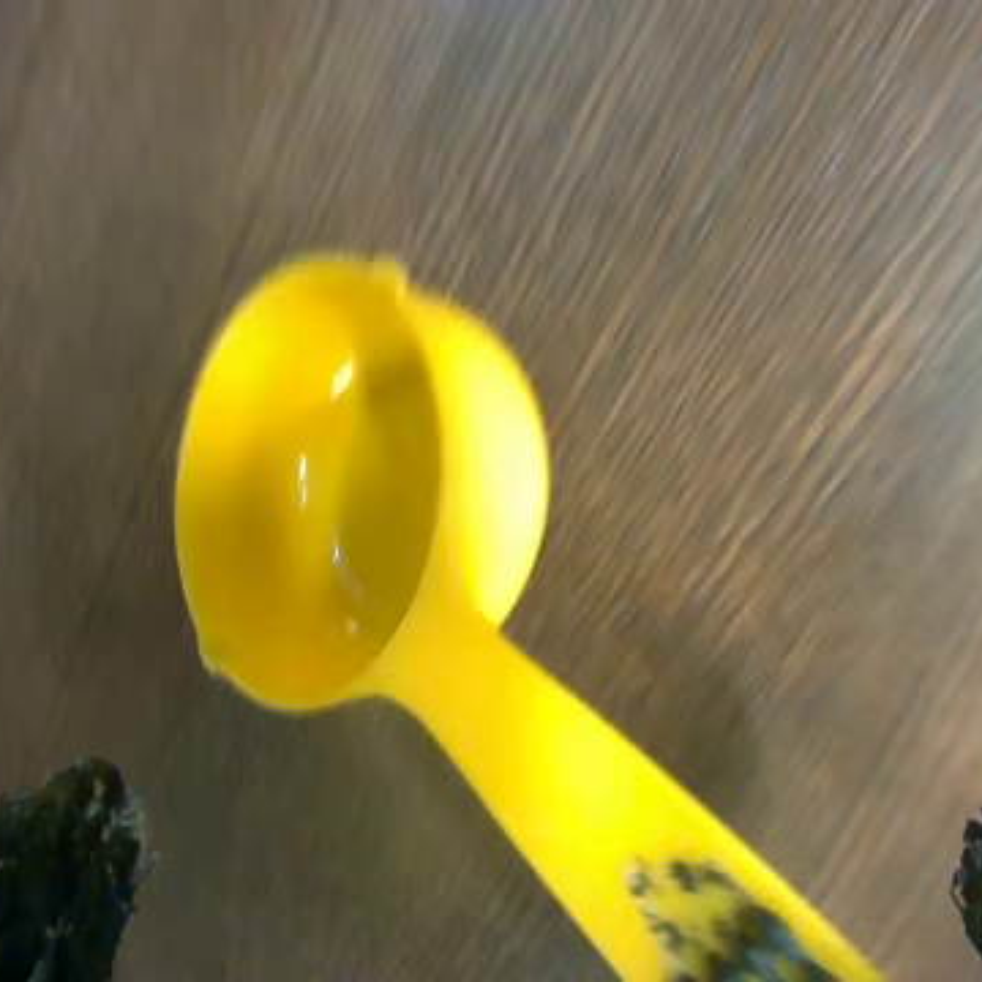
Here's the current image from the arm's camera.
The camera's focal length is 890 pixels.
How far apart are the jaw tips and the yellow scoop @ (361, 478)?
8.4 centimeters
